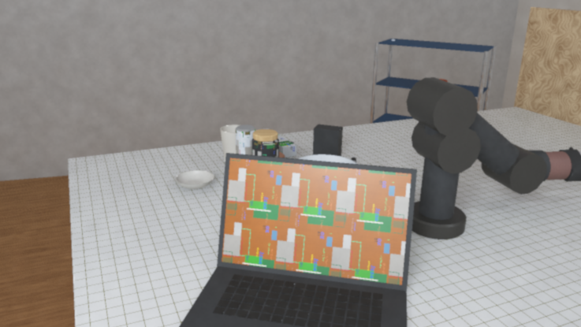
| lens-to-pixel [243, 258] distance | 92.2 cm |
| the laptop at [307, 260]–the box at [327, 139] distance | 62.5 cm |
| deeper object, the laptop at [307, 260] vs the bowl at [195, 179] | The bowl |
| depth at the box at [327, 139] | 147.0 cm |
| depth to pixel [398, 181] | 86.8 cm |
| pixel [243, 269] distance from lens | 92.1 cm |
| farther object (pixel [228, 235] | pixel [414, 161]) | Pixel [414, 161] |
